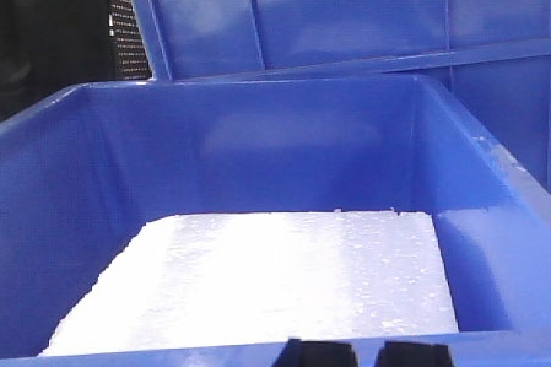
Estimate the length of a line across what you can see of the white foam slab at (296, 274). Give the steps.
Actual size ~ 24.8 cm
Edges: (93, 287), (442, 266)
Apparent size = sqrt((442 - 93)**2 + (287 - 266)**2) = 350 px
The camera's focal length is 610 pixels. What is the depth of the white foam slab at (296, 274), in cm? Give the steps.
Depth = focal length * actual size / apparent size = 610 * 24.8 / 350 = 43.2 cm
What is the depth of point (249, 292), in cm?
40.7
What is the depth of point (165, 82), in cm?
60.3
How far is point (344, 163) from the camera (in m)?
0.627
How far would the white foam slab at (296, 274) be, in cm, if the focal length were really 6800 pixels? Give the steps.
Depth = focal length * actual size / apparent size = 6800 * 24.8 / 350 = 481.8 cm
